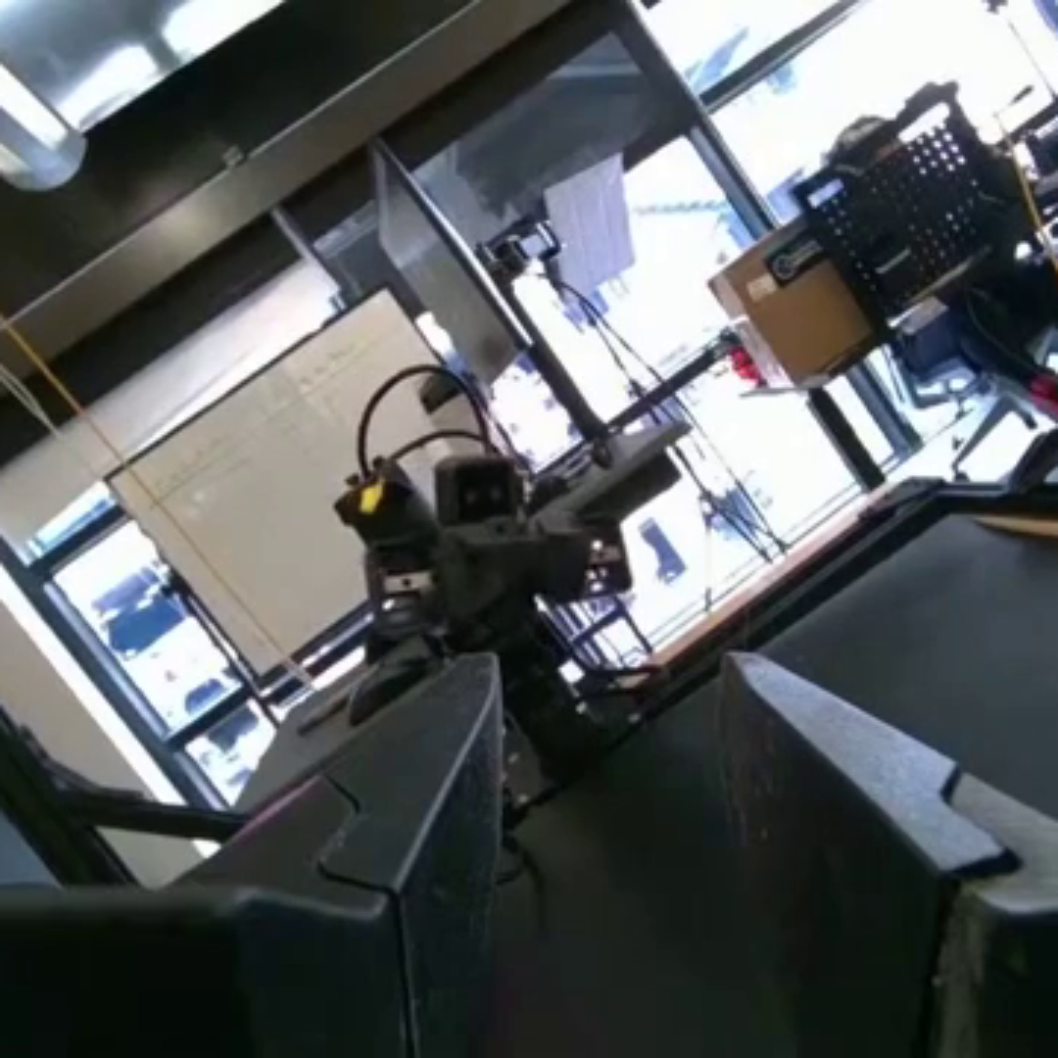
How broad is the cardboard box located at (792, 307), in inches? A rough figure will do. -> 11 inches
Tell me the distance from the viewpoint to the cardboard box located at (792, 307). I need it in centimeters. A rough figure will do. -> 238 centimeters
